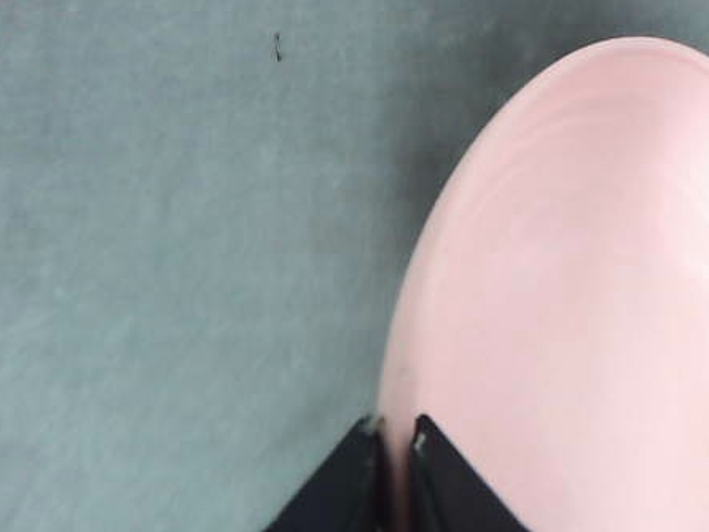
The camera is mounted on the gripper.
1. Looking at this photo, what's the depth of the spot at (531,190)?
about 175 mm
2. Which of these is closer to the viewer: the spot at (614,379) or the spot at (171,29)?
the spot at (614,379)
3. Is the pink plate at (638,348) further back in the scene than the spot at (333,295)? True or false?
false
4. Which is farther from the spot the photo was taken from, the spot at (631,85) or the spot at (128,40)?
the spot at (128,40)
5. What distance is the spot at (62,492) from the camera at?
about 371 mm
